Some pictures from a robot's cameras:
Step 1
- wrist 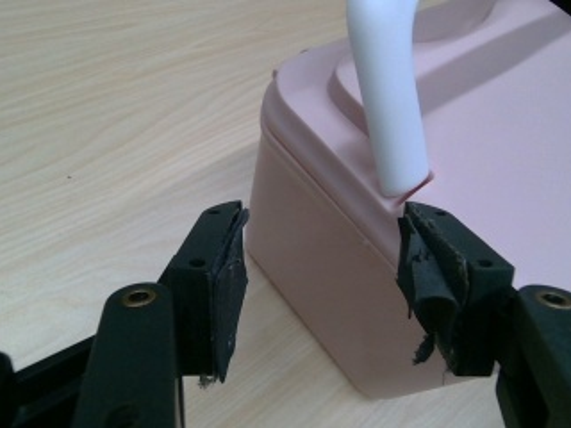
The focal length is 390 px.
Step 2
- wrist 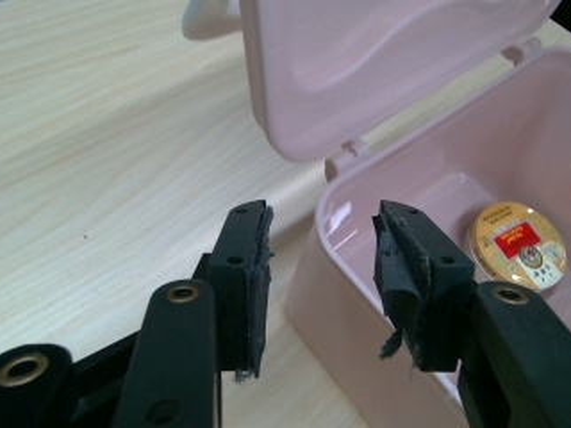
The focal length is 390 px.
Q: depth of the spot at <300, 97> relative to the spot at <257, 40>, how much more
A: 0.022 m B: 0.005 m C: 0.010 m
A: A
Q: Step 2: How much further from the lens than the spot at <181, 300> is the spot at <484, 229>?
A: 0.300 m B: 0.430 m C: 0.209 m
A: C
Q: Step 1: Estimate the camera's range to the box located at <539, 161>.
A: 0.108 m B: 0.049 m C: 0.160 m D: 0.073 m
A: C
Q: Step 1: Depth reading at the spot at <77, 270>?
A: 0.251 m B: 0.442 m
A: A
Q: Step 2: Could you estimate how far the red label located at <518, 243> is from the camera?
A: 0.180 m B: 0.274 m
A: B
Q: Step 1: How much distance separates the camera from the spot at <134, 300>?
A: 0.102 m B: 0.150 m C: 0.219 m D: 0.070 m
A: D
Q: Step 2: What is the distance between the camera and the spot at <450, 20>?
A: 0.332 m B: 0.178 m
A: B
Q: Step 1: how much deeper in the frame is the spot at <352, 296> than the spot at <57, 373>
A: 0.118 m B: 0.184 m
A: A
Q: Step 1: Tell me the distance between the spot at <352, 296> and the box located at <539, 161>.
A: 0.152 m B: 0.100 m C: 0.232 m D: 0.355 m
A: B
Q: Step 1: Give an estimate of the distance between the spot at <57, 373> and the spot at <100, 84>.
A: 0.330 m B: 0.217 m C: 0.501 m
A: A
